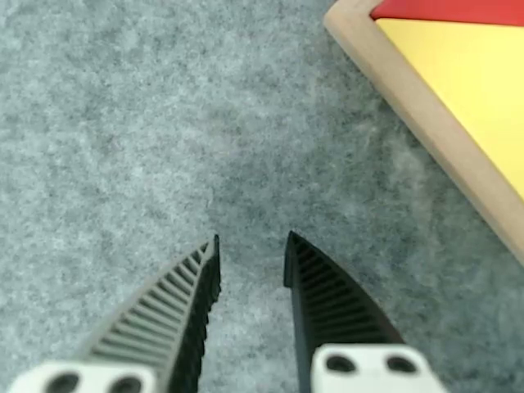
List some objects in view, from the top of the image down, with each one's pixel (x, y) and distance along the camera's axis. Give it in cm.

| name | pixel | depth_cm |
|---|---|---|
| yellow puzzle piece | [476, 70] | 11.2 |
| wooden puzzle tray | [452, 70] | 11.3 |

